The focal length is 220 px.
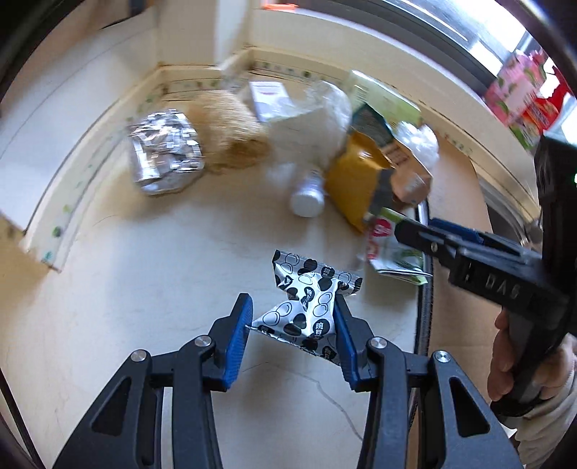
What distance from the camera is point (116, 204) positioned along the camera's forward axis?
15.5cm

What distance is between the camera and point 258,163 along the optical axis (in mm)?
195

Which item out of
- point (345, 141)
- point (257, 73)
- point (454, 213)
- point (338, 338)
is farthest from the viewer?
point (257, 73)

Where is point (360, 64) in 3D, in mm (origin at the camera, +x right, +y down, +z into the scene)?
(112, -274, 245)

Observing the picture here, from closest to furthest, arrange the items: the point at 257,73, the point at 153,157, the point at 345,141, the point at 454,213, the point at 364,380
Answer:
the point at 364,380 → the point at 153,157 → the point at 345,141 → the point at 454,213 → the point at 257,73

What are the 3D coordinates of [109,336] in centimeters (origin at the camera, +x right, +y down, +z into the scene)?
(-13.3, 6.8, 11.6)

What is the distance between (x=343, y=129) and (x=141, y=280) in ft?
0.639

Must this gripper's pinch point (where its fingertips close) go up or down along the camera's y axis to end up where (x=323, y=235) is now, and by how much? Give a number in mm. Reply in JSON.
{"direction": "up", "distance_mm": 42}

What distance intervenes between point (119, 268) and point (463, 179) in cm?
43.6

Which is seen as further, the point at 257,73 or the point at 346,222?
the point at 257,73

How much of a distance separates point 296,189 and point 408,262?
114 millimetres

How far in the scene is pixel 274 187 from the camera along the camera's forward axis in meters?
0.188

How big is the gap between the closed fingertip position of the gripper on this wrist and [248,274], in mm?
39

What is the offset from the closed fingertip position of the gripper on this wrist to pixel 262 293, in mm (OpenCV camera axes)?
(-17, 0, 22)

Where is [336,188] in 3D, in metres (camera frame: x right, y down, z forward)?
(0.040, -0.046, 0.174)

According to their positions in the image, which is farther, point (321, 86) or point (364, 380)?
point (321, 86)

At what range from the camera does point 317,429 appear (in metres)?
0.118

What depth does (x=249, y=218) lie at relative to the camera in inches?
6.79

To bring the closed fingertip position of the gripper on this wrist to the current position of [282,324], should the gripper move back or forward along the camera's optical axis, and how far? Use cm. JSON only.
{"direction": "back", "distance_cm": 3.3}

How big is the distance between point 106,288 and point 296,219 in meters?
0.165

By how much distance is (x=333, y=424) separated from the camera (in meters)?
0.121

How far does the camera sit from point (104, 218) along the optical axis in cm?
14.8

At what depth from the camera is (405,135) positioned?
0.196 m

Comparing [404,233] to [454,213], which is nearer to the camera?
[404,233]

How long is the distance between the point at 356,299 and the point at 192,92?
0.302m

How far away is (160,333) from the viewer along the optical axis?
127 millimetres

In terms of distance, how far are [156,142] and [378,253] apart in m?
0.204
